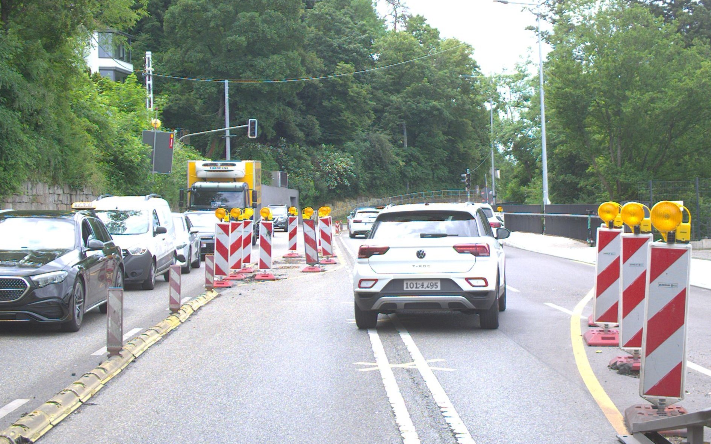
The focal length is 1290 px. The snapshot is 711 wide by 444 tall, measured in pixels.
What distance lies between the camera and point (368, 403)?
1011 cm

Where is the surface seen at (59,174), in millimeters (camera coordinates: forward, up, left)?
(33980, 1234, 7829)

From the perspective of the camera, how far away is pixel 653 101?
4274 cm

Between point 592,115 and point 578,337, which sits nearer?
point 578,337

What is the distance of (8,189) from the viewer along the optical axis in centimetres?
2814

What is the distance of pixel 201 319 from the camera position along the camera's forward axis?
17664 millimetres

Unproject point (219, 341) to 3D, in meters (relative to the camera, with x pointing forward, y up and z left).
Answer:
(14.87, -1.37, 1.57)

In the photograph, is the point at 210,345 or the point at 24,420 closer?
the point at 24,420

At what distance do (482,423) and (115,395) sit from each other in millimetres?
3204

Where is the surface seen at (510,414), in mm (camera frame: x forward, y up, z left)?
(9526, -1413, -1148)

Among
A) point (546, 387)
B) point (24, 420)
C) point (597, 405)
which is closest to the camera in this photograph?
point (24, 420)

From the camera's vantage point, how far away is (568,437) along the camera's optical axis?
8.62m

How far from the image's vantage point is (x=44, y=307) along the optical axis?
15201 mm

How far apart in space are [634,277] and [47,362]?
6.24 meters

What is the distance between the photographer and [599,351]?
13.7 m

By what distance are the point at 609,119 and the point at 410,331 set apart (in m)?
31.3

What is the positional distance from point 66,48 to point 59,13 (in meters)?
1.35

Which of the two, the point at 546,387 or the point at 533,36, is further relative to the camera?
the point at 533,36

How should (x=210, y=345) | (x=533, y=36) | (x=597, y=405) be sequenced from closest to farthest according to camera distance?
(x=597, y=405), (x=210, y=345), (x=533, y=36)

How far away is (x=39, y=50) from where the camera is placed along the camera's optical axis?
31458 millimetres

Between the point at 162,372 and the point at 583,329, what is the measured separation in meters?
6.00

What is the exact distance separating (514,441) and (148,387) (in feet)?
12.6

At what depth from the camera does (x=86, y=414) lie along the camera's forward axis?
954cm
